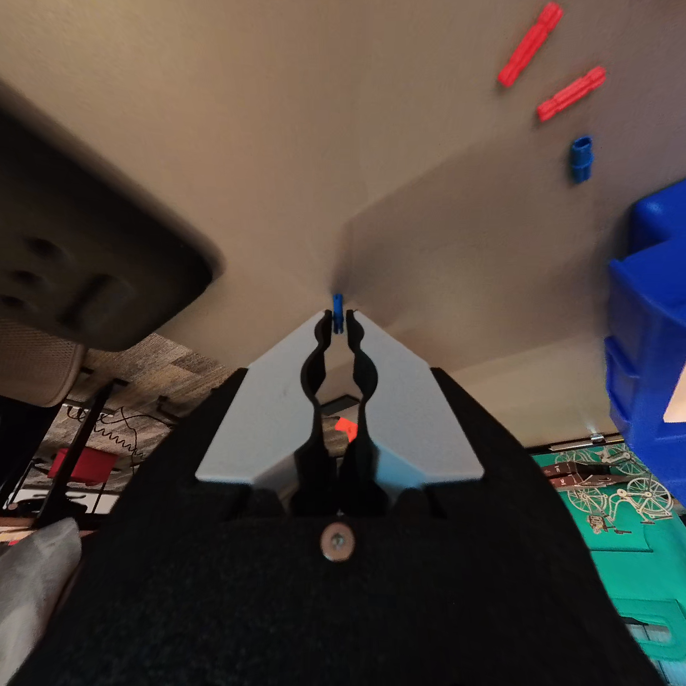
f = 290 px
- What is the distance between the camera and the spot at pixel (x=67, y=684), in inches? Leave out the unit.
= 1.4
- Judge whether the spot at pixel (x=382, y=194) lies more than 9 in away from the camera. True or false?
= False.
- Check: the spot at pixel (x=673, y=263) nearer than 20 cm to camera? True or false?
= True.
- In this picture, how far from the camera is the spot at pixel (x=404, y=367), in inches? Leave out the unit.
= 3.8
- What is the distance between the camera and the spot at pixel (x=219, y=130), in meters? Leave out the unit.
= 0.092
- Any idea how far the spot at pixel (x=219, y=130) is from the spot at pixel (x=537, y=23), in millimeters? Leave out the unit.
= 91
